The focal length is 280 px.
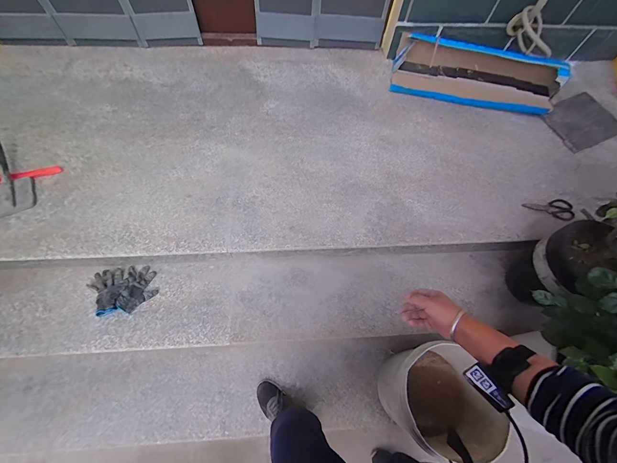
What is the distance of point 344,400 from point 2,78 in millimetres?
2147

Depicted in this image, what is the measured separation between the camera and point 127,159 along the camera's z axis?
1.213m

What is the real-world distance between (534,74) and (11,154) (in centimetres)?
250.1

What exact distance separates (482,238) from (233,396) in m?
1.178

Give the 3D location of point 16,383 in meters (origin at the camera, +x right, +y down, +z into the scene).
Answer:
(-1.119, 0.583, 1.080)

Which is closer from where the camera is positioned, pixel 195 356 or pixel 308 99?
pixel 195 356

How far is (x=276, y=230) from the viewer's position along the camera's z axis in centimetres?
109.5

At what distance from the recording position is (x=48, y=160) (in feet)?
3.863

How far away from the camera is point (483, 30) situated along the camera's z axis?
1.550 meters

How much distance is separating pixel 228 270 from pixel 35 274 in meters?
0.768

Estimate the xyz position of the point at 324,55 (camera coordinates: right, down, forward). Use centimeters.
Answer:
(9.0, -98.6, 157.4)

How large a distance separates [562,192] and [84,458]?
2259 mm

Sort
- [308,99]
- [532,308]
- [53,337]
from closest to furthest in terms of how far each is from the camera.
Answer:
1. [53,337]
2. [532,308]
3. [308,99]

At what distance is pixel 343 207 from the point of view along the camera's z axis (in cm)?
115.2

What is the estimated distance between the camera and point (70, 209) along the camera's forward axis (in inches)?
43.19

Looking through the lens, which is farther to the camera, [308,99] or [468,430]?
[308,99]

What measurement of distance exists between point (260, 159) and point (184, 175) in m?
0.329

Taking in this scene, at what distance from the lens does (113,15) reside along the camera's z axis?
1375 mm

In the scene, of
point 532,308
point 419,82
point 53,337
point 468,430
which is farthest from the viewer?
point 419,82

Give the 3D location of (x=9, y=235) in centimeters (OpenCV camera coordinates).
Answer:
(-110.7, 1.3, 104.3)

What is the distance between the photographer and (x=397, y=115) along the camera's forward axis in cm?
141.2

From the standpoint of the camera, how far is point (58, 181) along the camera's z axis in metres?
1.139

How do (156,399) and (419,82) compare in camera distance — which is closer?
(156,399)
